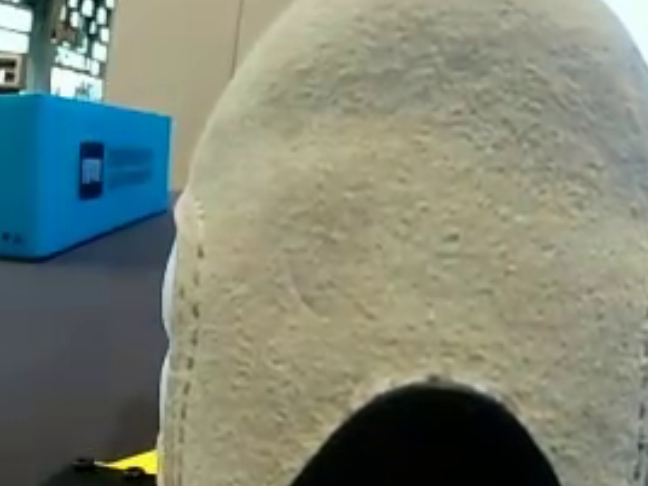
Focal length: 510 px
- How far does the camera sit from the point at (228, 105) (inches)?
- It's 2.6 inches away.
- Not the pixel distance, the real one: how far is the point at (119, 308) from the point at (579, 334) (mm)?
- Close to 300 millimetres.
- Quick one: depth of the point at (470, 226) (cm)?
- Estimated at 5.4 centimetres.
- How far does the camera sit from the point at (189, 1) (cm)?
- Roughly 242.7 centimetres from the viewpoint.
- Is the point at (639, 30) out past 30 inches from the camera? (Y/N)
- Y.
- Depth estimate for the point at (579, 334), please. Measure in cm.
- Roughly 5.1 centimetres.
